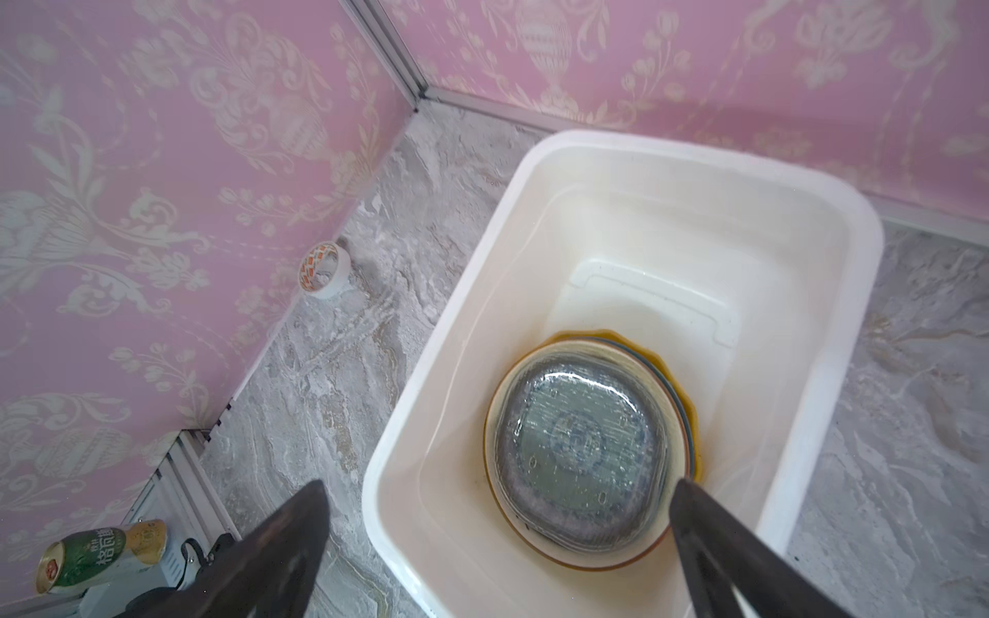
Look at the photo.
| the plastic bin located at (x=712, y=252) left or right of hand | right |
| the plastic bin located at (x=712, y=252) forward distance from tips along the gripper's axis | 23 centimetres |
